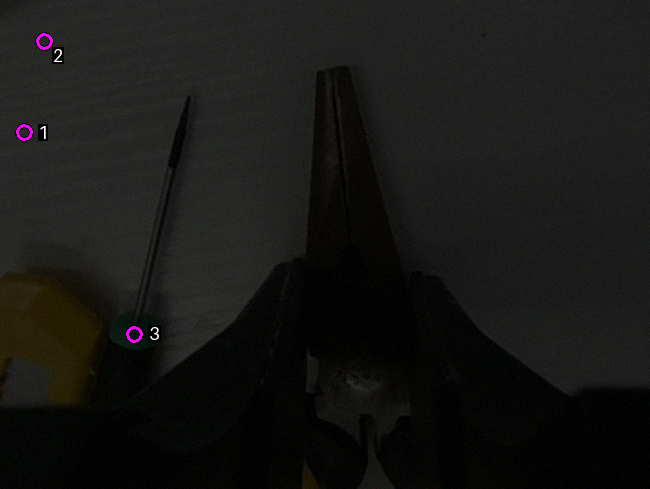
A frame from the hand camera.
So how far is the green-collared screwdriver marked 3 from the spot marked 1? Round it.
5 centimeters
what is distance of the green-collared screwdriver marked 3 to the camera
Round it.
15 centimeters
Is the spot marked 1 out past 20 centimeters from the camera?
no
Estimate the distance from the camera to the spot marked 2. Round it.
13 centimeters
